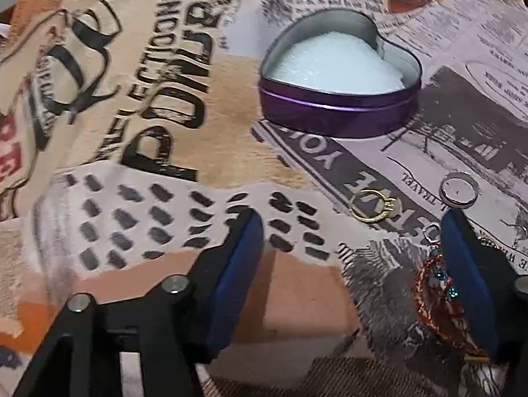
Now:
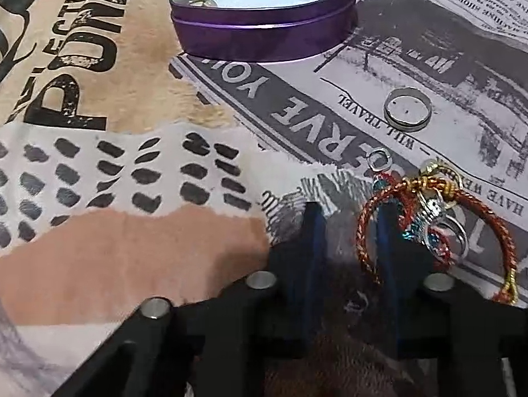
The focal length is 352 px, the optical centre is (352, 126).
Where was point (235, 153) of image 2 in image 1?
[314, 211]
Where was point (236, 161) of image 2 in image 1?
[316, 217]
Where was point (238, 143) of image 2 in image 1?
[316, 203]
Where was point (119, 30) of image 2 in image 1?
[206, 90]
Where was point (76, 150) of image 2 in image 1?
[170, 196]
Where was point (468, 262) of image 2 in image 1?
hidden
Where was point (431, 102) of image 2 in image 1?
[478, 185]
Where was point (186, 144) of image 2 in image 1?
[272, 202]
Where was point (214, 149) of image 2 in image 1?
[296, 206]
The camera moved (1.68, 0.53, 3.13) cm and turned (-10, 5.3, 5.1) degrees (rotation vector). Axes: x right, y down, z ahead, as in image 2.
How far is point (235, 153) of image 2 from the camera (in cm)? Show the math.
Match in image 1: (314, 211)
Lens distortion: too large to triangulate
Depth ≈ 14.2 cm
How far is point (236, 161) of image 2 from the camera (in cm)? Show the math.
Match in image 1: (316, 217)
Lens distortion: small
Without the rotation = (316, 217) rotated by (10, -5.3, -5.1) degrees = (290, 159)
Shift in x = 290 - 236 = 54 px
Pixels from centre = 290 - 352 = -62 px
Depth = (focal length * move right - pixels from centre * move ahead) / shift = (352 * 1.68 - (-62) * 3.13) / 54 = (591.36 - (-194.06)) / 54 = 785.42 / 54 = 14.5 cm
